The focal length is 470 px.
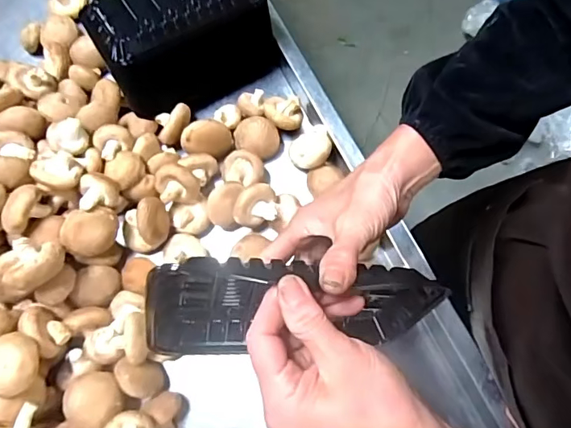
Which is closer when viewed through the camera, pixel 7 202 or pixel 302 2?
pixel 7 202

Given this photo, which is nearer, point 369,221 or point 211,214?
point 369,221

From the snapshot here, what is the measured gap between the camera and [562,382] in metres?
0.359

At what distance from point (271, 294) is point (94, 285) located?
29.1 centimetres

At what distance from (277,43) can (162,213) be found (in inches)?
10.12

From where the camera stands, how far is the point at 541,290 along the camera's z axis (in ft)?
1.250

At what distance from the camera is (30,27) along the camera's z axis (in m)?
0.608

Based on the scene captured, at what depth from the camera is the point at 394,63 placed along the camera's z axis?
1441 mm

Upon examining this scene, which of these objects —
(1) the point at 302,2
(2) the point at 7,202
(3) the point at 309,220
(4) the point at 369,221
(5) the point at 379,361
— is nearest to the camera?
(5) the point at 379,361

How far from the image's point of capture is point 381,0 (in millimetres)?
1516

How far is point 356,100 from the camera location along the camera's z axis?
137.6 centimetres

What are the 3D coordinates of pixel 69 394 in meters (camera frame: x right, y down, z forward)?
(-0.195, 0.161, 0.476)

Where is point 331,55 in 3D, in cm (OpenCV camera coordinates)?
(15.0, -51.3, 146.4)

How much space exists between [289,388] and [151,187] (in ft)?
1.092

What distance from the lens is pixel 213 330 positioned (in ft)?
1.231

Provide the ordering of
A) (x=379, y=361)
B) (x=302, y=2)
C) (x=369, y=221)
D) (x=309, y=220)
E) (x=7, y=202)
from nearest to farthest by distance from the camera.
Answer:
(x=379, y=361) → (x=369, y=221) → (x=309, y=220) → (x=7, y=202) → (x=302, y=2)

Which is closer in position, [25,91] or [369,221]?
[369,221]

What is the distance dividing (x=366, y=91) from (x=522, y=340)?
110.9cm

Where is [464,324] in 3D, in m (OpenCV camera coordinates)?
(0.182, 0.109, 0.489)

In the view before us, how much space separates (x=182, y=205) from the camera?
548mm

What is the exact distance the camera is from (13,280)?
0.453 m

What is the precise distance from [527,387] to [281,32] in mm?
465

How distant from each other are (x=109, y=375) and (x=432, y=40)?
54.38 inches
